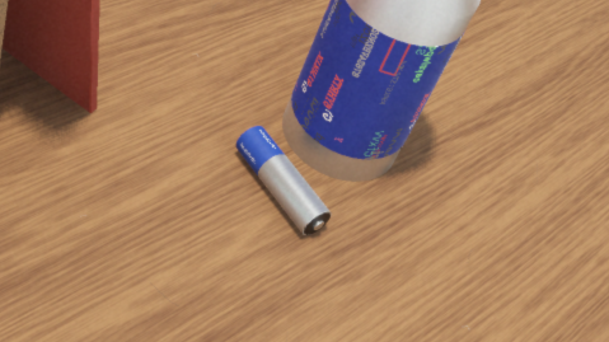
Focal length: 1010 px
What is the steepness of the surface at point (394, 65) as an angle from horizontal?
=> 90°
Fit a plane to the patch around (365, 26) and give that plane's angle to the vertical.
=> 1°
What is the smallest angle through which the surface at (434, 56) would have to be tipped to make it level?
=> 90°
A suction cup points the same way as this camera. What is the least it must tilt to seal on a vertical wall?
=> 45°
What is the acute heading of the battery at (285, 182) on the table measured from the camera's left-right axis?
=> 53°
